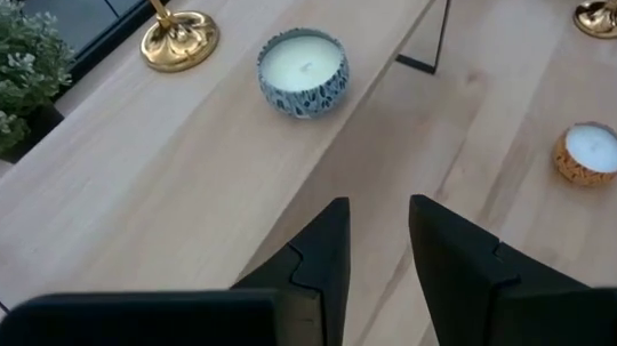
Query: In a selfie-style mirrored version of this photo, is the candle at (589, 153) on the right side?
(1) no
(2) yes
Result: 1
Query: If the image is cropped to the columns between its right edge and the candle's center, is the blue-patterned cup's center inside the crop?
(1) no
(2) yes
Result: 1
